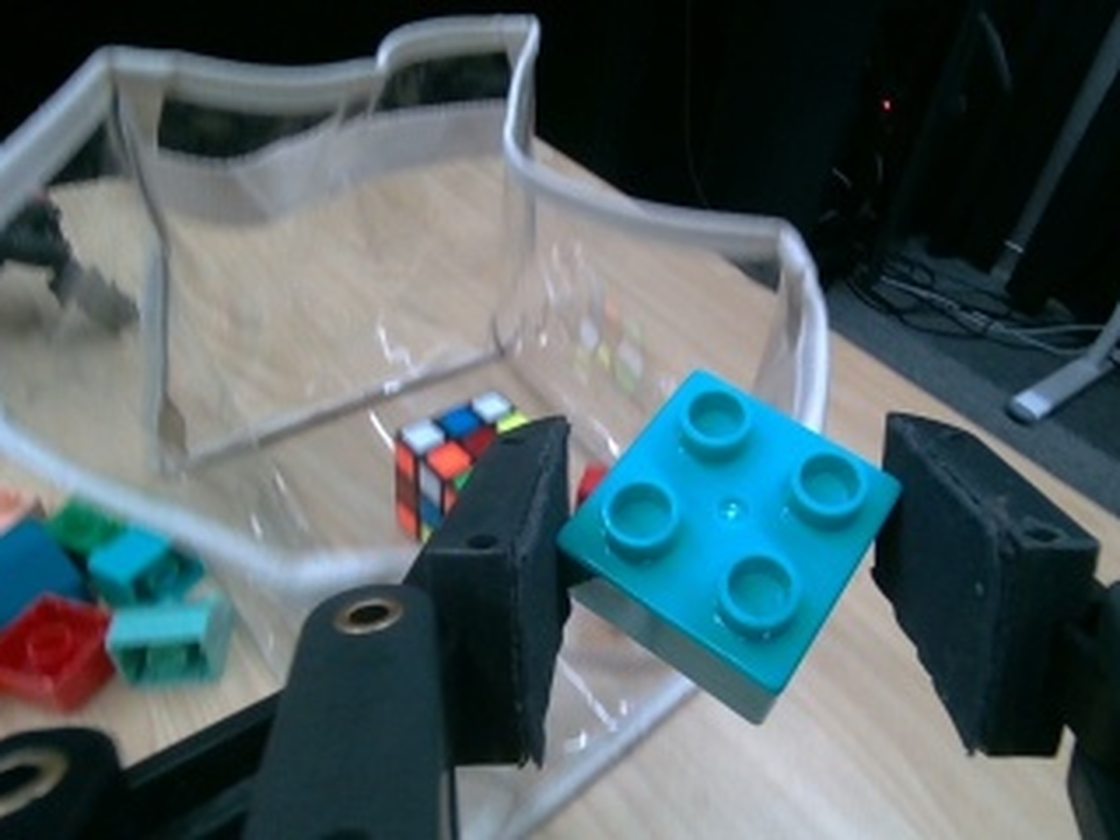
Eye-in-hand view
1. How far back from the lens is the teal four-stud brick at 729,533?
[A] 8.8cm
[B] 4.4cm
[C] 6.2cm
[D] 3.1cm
A
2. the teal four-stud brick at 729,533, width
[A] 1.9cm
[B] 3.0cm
B
